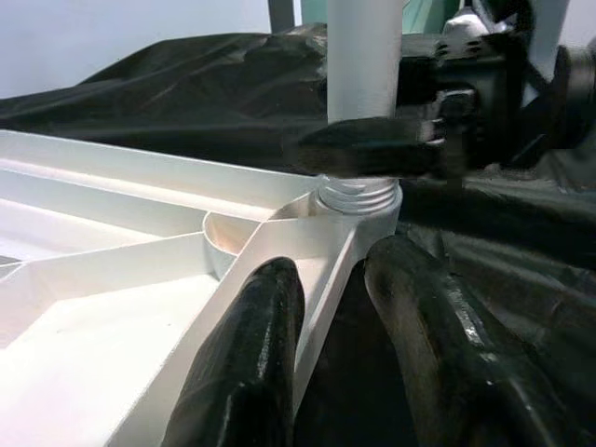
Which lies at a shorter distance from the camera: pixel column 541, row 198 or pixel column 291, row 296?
pixel column 291, row 296
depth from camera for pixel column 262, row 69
18.2 in
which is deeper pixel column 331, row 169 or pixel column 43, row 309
pixel column 43, row 309
